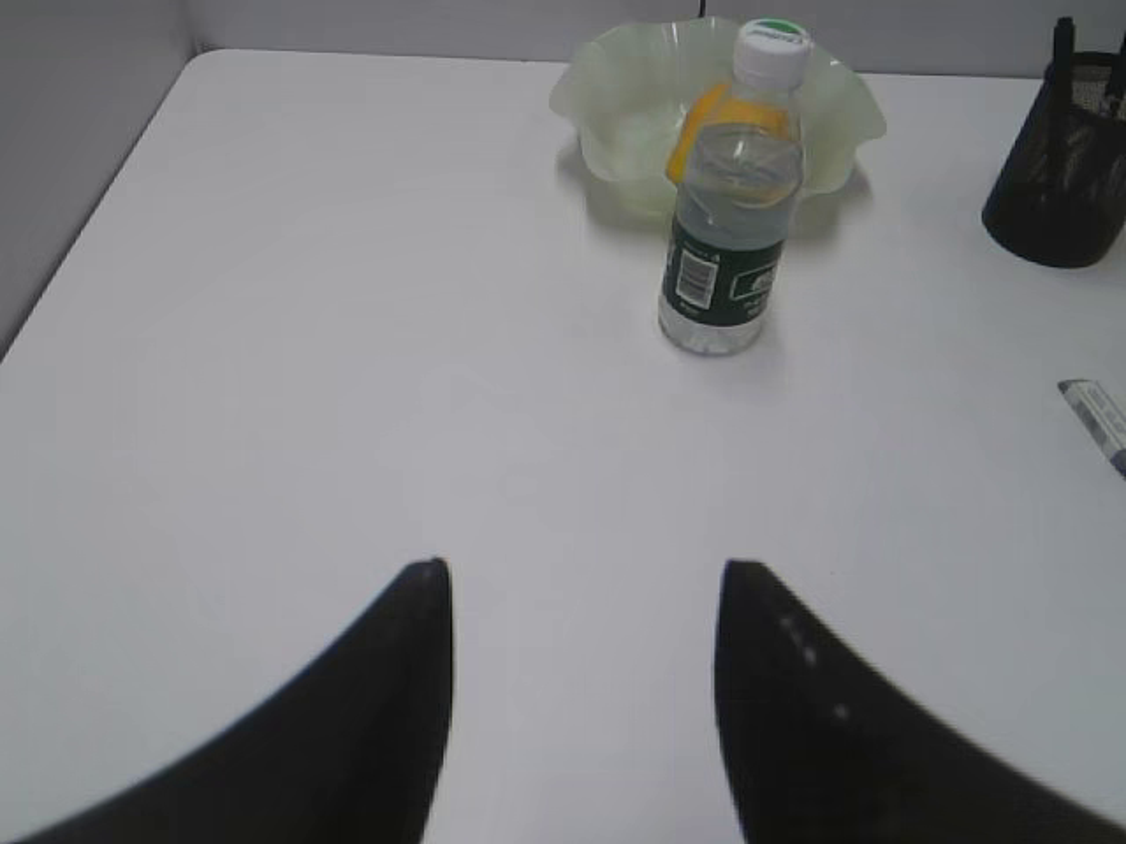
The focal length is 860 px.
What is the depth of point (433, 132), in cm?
61.7
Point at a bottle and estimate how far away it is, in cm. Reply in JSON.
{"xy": [736, 197], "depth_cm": 40.5}
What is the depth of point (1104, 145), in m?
0.481
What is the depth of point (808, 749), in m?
0.080
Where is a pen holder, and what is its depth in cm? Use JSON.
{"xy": [1052, 211], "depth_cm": 51.9}
